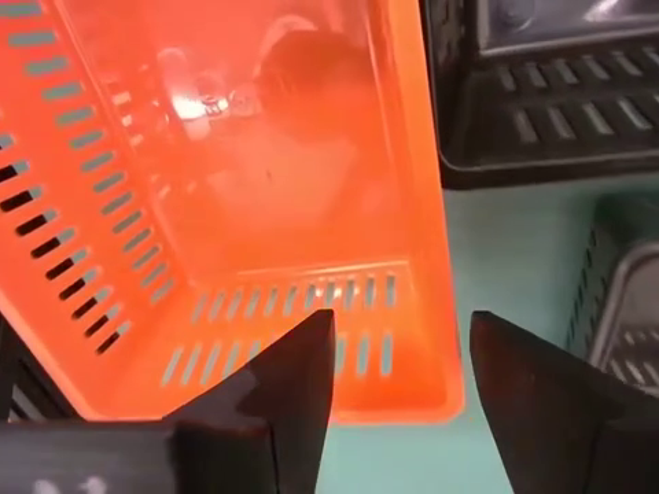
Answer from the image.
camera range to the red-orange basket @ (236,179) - 15cm
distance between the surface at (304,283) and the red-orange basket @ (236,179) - 4cm
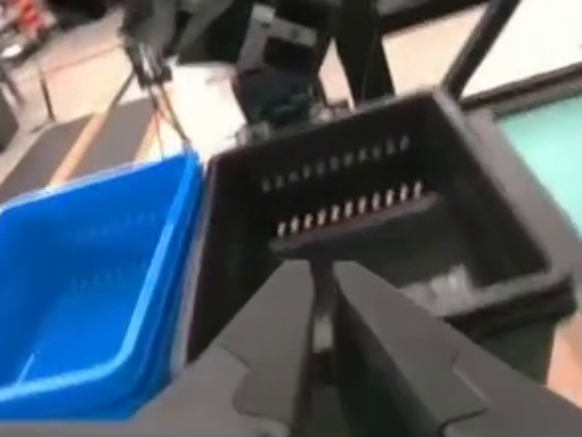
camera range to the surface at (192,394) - 6cm
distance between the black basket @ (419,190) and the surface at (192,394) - 28cm
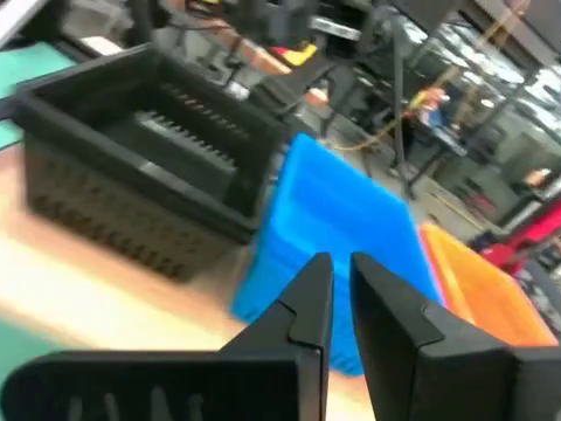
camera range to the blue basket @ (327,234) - 31cm
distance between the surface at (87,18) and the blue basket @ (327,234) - 61cm
